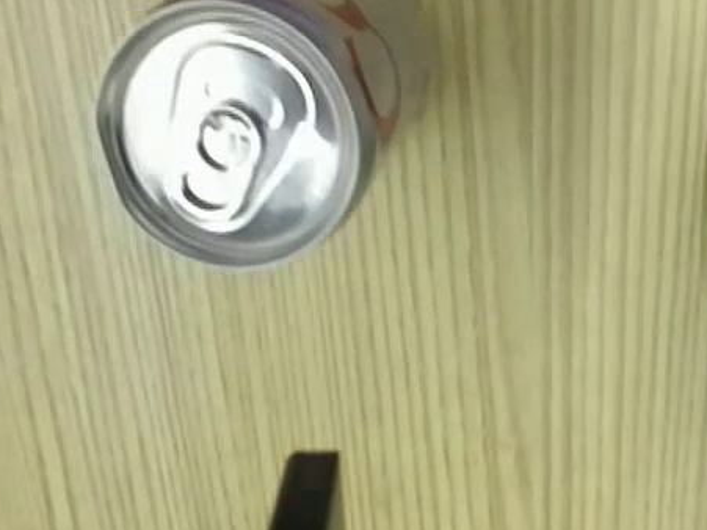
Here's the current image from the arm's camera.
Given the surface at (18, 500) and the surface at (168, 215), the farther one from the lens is the surface at (18, 500).
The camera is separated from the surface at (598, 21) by 312 mm.
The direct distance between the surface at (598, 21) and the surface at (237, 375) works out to 153 mm.
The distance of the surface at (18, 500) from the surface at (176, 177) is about 209 mm.
